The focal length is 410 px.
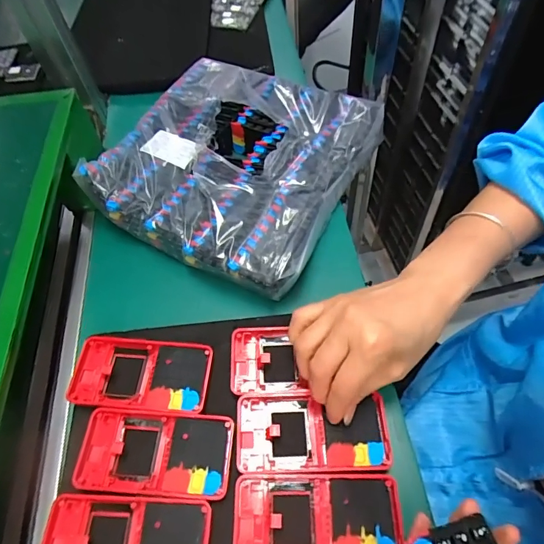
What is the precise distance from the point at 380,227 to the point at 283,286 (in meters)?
0.805

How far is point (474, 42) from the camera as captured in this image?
1.895 ft

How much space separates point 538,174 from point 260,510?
35.9cm

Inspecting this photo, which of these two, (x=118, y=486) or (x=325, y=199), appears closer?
(x=118, y=486)

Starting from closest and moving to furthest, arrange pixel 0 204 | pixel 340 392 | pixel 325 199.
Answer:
pixel 340 392
pixel 0 204
pixel 325 199

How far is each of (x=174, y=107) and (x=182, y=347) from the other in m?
0.326

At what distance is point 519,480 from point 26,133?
0.552 meters

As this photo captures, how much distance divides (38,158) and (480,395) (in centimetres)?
48.8

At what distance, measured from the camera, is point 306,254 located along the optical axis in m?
0.412

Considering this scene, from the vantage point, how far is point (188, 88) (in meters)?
0.560

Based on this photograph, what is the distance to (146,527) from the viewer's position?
0.307m

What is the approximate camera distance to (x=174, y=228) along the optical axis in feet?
1.400

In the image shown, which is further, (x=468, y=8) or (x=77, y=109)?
(x=468, y=8)

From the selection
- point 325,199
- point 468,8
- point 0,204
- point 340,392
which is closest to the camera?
point 340,392

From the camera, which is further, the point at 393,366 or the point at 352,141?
the point at 352,141

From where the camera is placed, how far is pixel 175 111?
530 mm

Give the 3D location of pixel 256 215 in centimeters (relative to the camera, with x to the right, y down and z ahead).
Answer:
(-1.6, -5.9, 42.8)

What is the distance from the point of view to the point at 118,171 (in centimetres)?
46.8

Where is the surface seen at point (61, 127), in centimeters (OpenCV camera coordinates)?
(-22.7, -15.5, 44.2)

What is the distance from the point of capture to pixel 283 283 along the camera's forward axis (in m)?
0.395

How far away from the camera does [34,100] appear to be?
46.3cm

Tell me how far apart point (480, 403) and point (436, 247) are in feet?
0.500

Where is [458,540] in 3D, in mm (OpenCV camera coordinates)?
(115, 165, 253)
